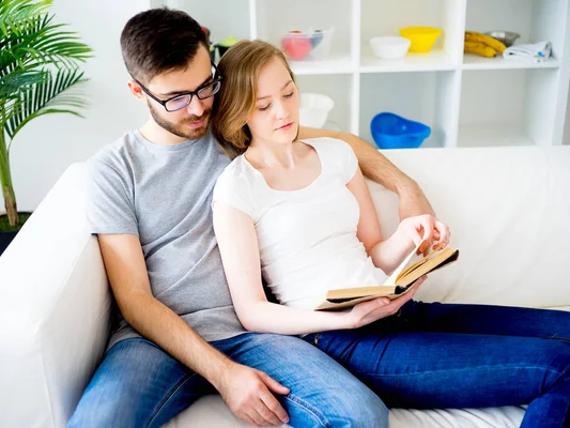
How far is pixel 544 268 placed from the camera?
5.80ft

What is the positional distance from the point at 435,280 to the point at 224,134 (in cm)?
65

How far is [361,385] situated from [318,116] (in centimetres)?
179

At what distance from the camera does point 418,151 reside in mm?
1862

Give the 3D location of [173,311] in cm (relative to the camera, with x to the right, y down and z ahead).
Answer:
(-23, 20, 145)

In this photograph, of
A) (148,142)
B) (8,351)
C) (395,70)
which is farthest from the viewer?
(395,70)

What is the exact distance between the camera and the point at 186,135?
5.07ft

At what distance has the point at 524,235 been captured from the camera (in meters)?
1.78

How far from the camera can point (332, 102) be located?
120 inches

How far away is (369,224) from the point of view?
165cm

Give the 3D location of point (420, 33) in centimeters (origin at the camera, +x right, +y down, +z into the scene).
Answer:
(59, -78, 302)

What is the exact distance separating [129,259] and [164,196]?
0.16 metres

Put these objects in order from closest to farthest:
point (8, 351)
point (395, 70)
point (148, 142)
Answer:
point (8, 351) < point (148, 142) < point (395, 70)

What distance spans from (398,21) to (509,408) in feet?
7.12

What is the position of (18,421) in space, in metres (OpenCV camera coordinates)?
(-0.49, 0.38, 1.27)

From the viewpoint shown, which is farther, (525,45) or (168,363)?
(525,45)

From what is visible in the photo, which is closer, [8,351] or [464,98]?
[8,351]

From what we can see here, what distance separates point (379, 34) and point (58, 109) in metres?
1.46

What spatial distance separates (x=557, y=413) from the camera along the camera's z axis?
129cm

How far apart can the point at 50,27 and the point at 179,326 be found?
4.74ft

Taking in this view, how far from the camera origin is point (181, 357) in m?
1.37

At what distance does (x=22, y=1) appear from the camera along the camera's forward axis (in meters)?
2.25
